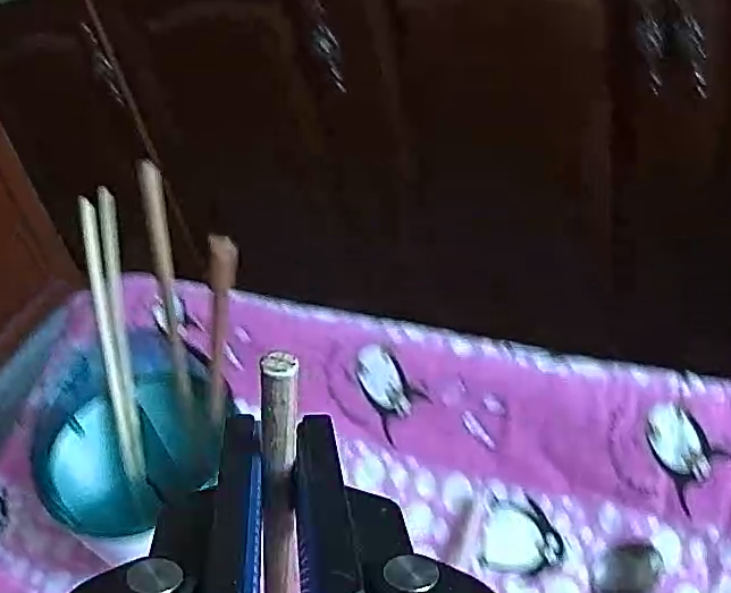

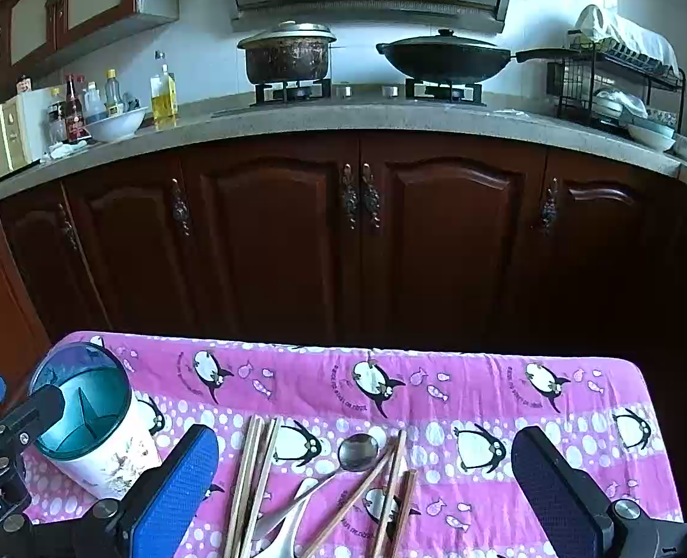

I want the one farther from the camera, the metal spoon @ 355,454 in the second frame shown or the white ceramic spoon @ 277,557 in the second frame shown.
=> Probably the metal spoon.
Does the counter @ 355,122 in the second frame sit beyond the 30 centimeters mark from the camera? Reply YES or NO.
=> YES
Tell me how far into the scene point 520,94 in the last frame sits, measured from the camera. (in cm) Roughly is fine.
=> It's 108 centimeters away.
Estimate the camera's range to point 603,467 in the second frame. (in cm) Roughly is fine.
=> Maybe 28 centimeters.
